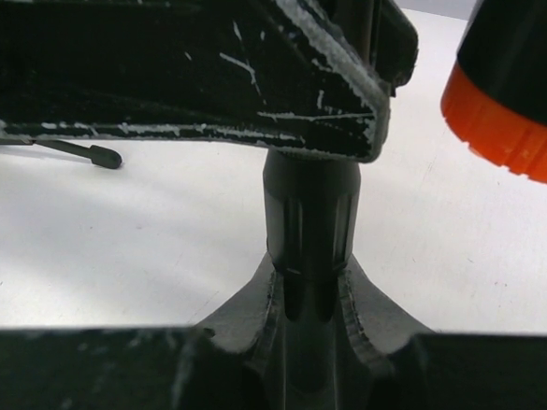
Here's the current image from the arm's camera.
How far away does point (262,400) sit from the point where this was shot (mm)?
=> Around 56 millimeters.
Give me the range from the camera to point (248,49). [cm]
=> Around 6.5 centimeters.
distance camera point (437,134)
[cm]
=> Around 32.3 centimeters.
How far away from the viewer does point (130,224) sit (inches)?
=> Around 11.2 inches.
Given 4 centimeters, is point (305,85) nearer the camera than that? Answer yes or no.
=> No.
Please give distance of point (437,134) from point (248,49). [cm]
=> Around 29.6 centimeters.
